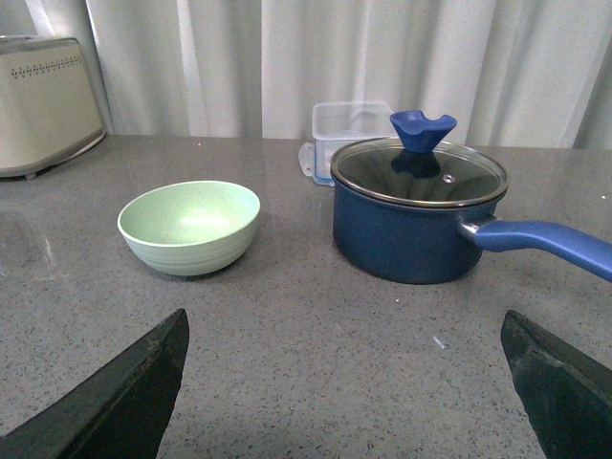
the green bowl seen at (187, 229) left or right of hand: left
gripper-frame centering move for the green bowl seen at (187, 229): left 0.141 meters; down 0.137 meters
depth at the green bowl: 0.423 meters
